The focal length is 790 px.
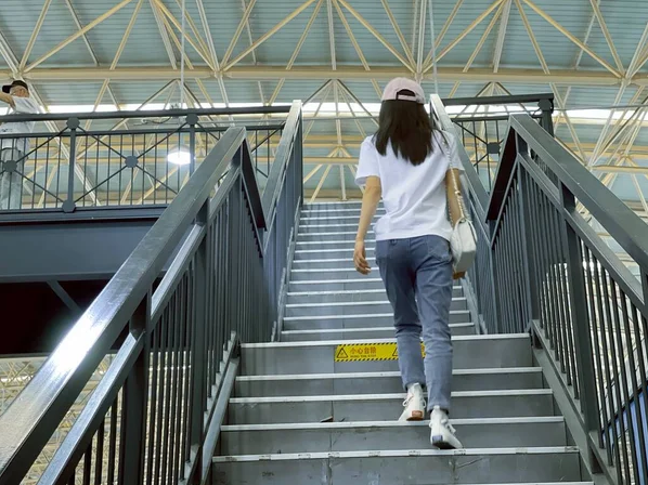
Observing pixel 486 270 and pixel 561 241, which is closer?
pixel 561 241

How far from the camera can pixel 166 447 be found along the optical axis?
2418mm

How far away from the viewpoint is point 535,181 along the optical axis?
12.4ft

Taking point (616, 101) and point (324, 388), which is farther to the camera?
point (616, 101)

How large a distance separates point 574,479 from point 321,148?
54.4 feet

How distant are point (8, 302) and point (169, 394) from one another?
6839 millimetres

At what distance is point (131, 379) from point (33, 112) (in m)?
7.65

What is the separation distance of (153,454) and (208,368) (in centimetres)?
92

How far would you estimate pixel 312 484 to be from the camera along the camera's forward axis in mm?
3035

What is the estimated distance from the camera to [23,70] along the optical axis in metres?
14.5

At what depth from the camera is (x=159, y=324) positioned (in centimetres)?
244

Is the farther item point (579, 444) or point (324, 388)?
point (324, 388)

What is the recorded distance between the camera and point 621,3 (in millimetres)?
13414

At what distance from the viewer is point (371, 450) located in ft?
10.4

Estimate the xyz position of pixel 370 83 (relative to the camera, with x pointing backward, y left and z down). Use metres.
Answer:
(-16.61, -0.97, -3.35)

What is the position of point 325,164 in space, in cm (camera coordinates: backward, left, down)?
(-1841, -4, -184)

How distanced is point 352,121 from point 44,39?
6.85 metres

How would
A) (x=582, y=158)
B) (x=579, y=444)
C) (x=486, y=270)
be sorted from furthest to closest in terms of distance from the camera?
(x=582, y=158), (x=486, y=270), (x=579, y=444)

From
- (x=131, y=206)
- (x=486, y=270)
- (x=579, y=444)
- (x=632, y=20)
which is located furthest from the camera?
(x=632, y=20)

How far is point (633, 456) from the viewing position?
2.41 m

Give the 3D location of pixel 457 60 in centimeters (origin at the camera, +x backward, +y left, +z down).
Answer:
(-1534, -261, -356)

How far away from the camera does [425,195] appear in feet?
11.4

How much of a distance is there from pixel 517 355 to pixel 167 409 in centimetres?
215
